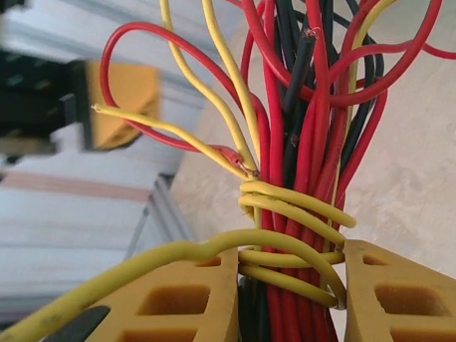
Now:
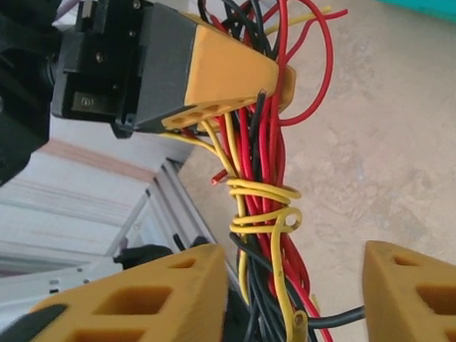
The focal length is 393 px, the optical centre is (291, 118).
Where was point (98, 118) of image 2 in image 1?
moved
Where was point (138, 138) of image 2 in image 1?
[122, 157]
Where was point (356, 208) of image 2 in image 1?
hidden
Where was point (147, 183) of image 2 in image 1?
[144, 203]
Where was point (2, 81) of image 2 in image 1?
moved
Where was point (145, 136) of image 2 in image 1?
[129, 154]
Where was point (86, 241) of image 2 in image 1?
[92, 270]
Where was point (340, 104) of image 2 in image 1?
hidden
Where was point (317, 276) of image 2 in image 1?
hidden
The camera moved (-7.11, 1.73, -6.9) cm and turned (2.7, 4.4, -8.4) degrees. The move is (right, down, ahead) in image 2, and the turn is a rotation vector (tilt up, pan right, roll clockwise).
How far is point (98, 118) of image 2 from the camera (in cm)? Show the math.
Match in image 1: it moved, so can't triangulate
Depth by eye ≈ 19.8 cm
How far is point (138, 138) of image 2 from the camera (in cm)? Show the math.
Match in image 1: (122, 157)
Lens distortion: small
Without the rotation = (122, 157) rotated by (-2.7, -4.4, 8.4) degrees = (79, 149)
Parallax in x = 79 − 138 = -59 px
Pixels from centre = 79 − 291 = -212 px
Depth = (focal length × move right − pixels from centre × move ahead) ÷ parallax = (393 × (-7.11) − (-212) × (-6.9)) ÷ (-59) = (-2794.23 − 1462.8) ÷ (-59) = -4257.03 ÷ (-59) = 72.2 cm
